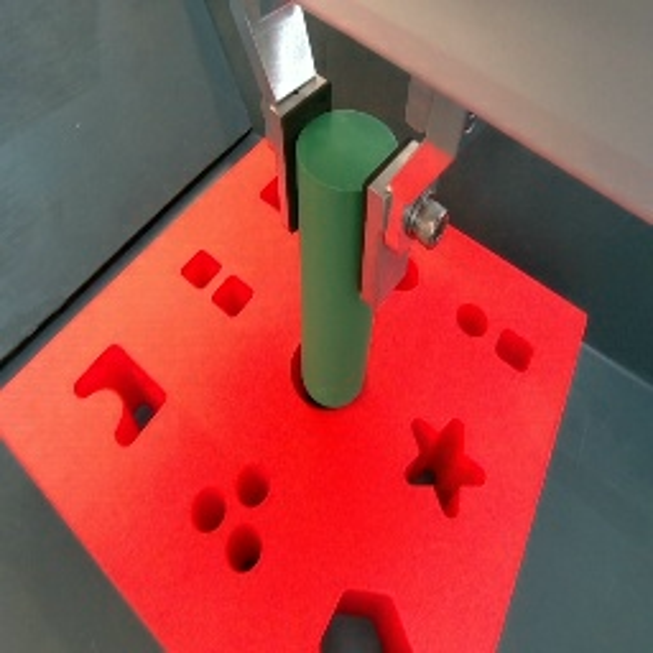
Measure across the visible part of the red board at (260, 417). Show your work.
True size ≈ 23.4 cm
Edge pixels: (64, 331), (527, 535)
Size in pixels = √((527 − 64)² + (535 − 331)²) = 506 px
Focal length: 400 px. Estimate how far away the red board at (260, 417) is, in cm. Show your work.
Depth = focal length × true size / size in pixels = 400 × 23.4 / 506 = 18.5 cm
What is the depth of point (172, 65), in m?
0.33
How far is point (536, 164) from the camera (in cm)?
25.8
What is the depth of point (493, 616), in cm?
15.6
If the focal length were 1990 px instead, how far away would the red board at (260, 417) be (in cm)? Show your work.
Depth = focal length × true size / size in pixels = 1990 × 23.4 / 506 = 92.0 cm
